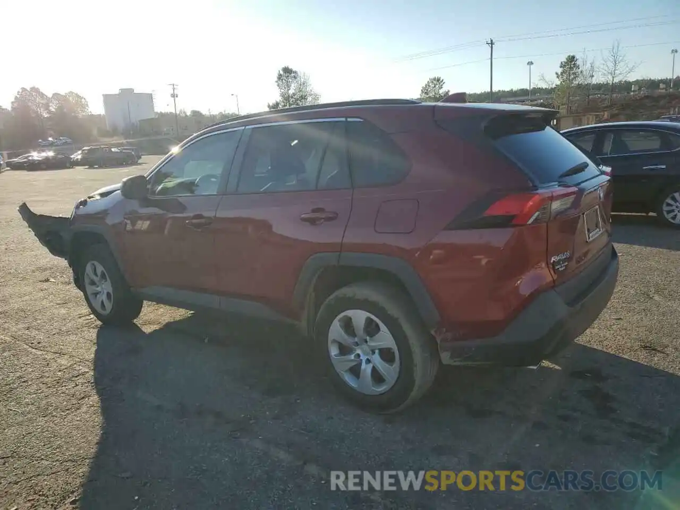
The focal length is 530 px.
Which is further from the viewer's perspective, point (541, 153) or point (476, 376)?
point (476, 376)

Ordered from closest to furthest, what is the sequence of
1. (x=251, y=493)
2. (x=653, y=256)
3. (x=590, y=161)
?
(x=251, y=493)
(x=590, y=161)
(x=653, y=256)

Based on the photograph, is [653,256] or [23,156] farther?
[23,156]

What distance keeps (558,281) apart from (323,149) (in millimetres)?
1630

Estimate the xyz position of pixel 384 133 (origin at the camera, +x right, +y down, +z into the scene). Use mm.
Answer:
(267, -725, 3166)

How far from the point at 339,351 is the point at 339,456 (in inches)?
26.7

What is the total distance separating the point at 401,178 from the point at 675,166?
21.9ft

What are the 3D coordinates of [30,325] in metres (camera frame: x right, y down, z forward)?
(-2.95, 0.68, 5.08)

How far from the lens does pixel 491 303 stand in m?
2.73

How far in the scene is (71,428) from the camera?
3.24 m

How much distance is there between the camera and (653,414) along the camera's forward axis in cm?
310

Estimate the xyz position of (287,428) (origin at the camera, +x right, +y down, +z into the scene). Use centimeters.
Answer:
(-31, 103, 316)

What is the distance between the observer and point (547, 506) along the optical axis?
242 cm

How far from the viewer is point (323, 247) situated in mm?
3232

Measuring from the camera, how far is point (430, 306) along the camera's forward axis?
9.52ft

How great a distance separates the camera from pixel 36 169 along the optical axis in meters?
40.0

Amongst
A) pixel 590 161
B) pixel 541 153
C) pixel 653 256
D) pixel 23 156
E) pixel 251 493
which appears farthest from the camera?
pixel 23 156

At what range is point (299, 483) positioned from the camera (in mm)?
2645

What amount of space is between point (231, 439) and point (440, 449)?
1.18 m

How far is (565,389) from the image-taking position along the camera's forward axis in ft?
11.4

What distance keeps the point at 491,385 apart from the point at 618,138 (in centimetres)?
649

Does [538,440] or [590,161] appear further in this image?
[590,161]

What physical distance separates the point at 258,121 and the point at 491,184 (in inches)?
73.4
